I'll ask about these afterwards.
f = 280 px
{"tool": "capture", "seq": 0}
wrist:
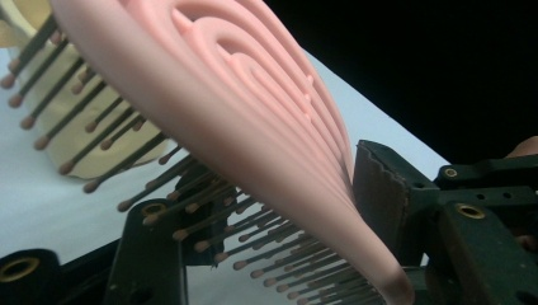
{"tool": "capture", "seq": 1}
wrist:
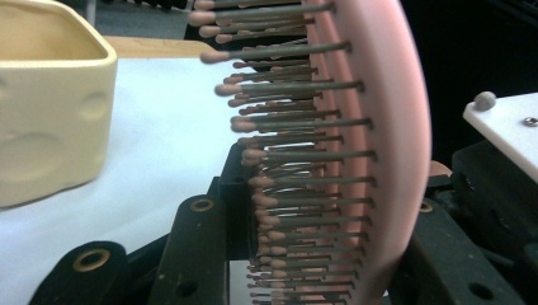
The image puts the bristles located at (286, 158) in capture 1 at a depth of 2.6 in.
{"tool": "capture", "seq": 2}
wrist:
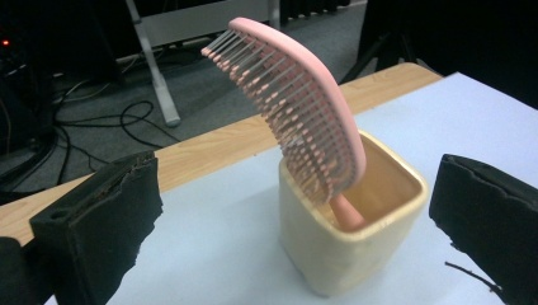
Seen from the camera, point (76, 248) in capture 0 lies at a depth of 6.7 in.
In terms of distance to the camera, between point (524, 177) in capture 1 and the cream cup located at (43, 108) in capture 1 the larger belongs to the cream cup located at (43, 108) in capture 1.
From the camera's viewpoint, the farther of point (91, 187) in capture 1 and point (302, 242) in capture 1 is point (91, 187) in capture 1.
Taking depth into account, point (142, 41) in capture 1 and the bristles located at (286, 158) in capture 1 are 20.0 in apart.
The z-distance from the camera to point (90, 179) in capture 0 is 8.0 in.
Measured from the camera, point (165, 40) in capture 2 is 57.5 in away.
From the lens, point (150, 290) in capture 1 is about 2.5 in away.
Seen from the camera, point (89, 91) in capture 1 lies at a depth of 6.4 in.
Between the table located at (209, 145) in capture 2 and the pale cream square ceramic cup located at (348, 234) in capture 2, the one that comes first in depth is the pale cream square ceramic cup.
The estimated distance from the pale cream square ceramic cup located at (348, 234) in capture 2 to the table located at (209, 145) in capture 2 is 11.1 in.
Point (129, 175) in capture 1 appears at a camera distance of 9.6 in.
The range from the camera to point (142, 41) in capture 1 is 18.8 in.
